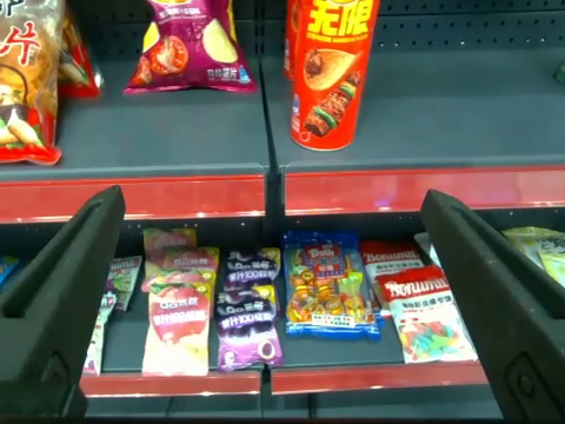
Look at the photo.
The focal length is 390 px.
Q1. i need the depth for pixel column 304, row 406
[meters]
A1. Roughly 0.982 meters.

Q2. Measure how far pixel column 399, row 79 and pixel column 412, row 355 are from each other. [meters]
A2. ~0.448 meters

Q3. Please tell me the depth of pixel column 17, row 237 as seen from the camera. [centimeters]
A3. I'd estimate 75.0 centimeters.

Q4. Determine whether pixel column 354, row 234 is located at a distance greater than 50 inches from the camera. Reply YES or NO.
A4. NO.

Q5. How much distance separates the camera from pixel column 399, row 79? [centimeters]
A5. Pixel column 399, row 79 sits about 52.7 centimeters away.

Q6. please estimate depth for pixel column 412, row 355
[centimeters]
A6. I'd say 67.0 centimeters.

